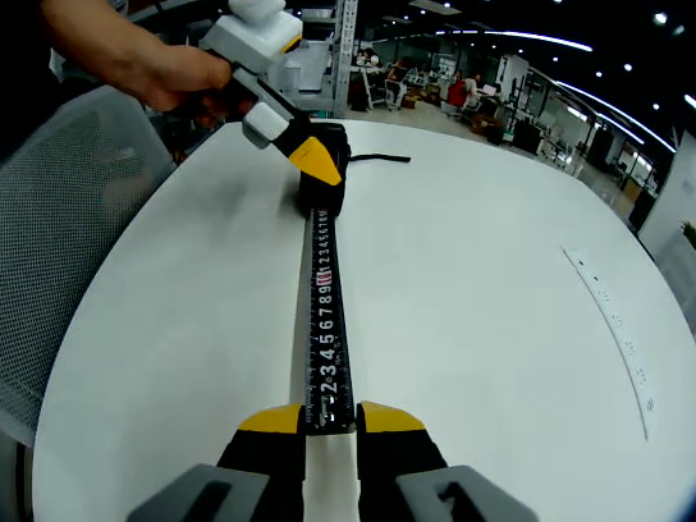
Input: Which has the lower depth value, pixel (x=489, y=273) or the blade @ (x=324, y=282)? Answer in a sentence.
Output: Weighing pixel (x=489, y=273) against the blade @ (x=324, y=282) for camera distance, the nearer is the blade @ (x=324, y=282).
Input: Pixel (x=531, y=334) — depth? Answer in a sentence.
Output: The z-distance from the camera to pixel (x=531, y=334) is 194 mm.
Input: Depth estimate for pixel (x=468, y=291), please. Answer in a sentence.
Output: The estimated depth of pixel (x=468, y=291) from the camera is 224 mm.
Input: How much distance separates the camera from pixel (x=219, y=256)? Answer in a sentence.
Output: The z-distance from the camera to pixel (x=219, y=256) is 220 mm.
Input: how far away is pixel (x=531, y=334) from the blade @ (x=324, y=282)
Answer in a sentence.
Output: The blade @ (x=324, y=282) and pixel (x=531, y=334) are 187 mm apart.
